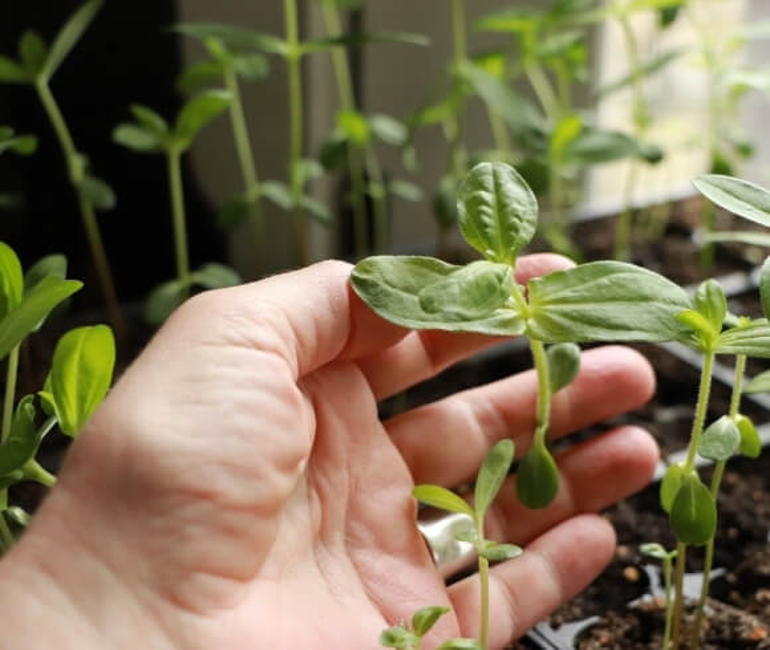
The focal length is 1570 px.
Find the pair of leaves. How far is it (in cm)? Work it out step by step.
Location: (163, 133)
Edge pixels: (118, 143), (231, 100)
Size in pixels = √((231 − 118)² + (143 − 100)²) = 121 px
Real size ≈ 4.1 cm
Distance = focal length × real size / size in pixels = 1570 × 4.1 / 121 = 53.2 cm
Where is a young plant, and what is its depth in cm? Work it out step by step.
Location: (519, 305)
Edge pixels: (368, 258), (684, 337)
Size in pixels = √((684 − 368)² + (337 − 258)²) = 326 px
Real size ≈ 8.0 cm
Distance = focal length × real size / size in pixels = 1570 × 8.0 / 326 = 38.5 cm
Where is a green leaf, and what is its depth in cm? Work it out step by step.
Location: (414, 299)
Edge pixels: (351, 275), (521, 319)
Size in pixels = √((521 − 351)² + (319 − 275)²) = 176 px
Real size ≈ 4.3 cm
Distance = focal length × real size / size in pixels = 1570 × 4.3 / 176 = 38.4 cm
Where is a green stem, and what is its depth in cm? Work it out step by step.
Location: (82, 206)
Edge pixels: (43, 78), (122, 344)
Size in pixels = √((122 − 43)² + (344 − 78)²) = 277 px
Real size ≈ 9.9 cm
Distance = focal length × real size / size in pixels = 1570 × 9.9 / 277 = 56.1 cm
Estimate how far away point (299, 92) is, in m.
0.647
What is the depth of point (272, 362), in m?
0.395
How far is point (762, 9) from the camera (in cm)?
70.7
